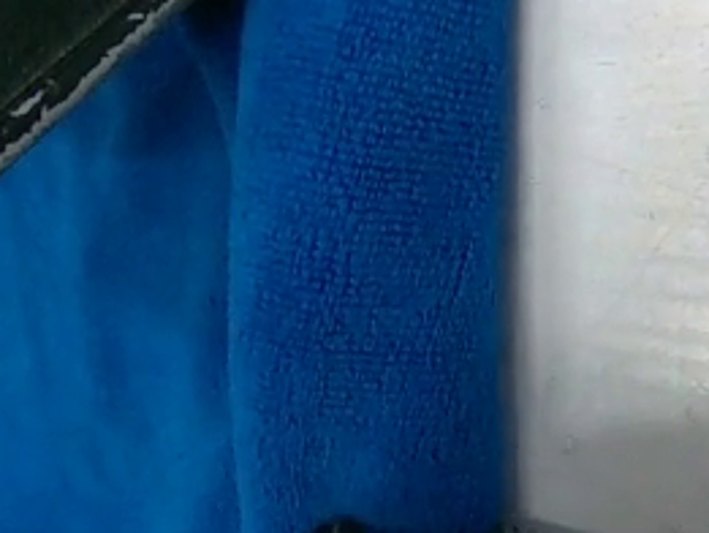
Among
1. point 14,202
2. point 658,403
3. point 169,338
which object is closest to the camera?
point 658,403

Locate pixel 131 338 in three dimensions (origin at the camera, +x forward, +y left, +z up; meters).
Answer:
(0.201, 0.041, -0.014)

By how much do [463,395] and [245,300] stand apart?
0.032 meters

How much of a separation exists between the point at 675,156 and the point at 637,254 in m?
0.012

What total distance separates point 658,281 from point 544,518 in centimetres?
3.9

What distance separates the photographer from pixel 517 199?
13.7 centimetres

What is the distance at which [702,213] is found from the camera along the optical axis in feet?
0.378

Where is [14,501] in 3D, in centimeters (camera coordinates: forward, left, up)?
(25.4, 8.1, -5.6)

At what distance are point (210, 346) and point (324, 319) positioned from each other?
44 millimetres

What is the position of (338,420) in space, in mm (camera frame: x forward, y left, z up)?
(144, 2, -21)

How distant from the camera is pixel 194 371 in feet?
0.612

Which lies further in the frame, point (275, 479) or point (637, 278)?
point (275, 479)

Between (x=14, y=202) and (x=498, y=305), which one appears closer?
(x=498, y=305)

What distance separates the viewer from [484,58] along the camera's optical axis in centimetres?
13.2

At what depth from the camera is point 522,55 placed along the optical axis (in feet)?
0.434

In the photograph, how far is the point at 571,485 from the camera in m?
0.136

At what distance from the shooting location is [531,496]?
14.2 centimetres

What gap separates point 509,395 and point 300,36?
0.053m

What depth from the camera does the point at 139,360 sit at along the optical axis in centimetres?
20.0

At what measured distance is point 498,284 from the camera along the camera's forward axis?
0.458 ft

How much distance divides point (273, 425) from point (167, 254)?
0.159ft

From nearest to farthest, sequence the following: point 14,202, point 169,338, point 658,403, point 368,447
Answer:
point 658,403
point 368,447
point 169,338
point 14,202
